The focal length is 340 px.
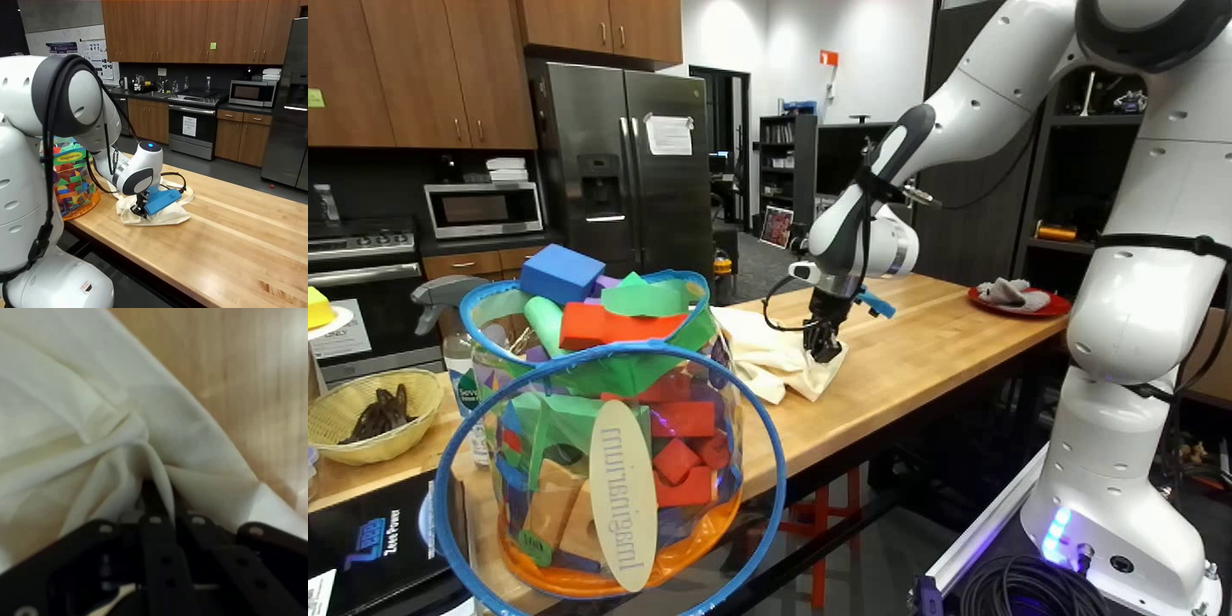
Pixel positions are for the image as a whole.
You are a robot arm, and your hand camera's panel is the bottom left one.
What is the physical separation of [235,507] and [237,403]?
0.05 m

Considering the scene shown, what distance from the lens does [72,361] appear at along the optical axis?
143mm

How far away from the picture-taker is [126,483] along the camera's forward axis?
0.516 ft

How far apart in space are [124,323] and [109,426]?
1.70 inches

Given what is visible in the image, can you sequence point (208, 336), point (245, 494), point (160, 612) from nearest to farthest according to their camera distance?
point (160, 612)
point (208, 336)
point (245, 494)

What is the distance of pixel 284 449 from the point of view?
0.579ft

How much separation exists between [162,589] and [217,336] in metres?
0.10

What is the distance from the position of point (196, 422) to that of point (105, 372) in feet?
0.15

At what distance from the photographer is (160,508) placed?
140 millimetres

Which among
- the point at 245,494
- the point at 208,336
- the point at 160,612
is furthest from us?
the point at 245,494

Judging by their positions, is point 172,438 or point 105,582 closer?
point 105,582

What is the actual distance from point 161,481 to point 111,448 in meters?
0.03

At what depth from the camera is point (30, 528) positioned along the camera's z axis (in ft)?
0.54

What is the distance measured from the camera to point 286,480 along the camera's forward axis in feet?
0.61

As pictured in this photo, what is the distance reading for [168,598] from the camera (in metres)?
0.08

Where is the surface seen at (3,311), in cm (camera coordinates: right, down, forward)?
(-5.9, -6.0, 13.0)

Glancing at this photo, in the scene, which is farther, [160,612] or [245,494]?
[245,494]

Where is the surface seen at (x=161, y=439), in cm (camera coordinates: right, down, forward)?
(0.3, -1.0, 16.0)

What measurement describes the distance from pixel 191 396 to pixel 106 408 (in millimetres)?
37

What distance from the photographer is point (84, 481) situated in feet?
0.54

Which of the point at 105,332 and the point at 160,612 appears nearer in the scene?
the point at 160,612

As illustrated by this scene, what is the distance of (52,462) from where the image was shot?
0.510 ft

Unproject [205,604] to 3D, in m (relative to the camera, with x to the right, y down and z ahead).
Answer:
(0.013, 0.036, 0.091)
